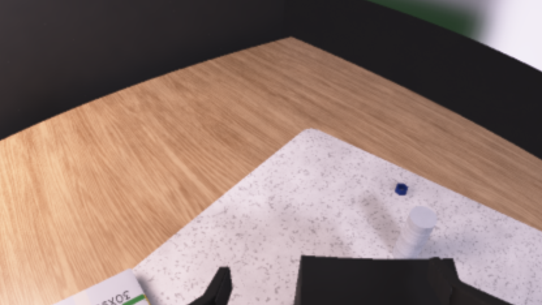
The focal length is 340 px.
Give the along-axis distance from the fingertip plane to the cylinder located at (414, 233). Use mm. Roughly 100 mm.
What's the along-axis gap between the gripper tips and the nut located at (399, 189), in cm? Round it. Roughly 20 cm.
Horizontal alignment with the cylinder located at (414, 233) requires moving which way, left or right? Right.
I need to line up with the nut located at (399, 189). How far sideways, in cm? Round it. 9 cm right.
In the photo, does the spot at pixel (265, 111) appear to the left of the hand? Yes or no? Yes.
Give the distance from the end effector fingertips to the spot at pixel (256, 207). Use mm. Roughly 179 mm.
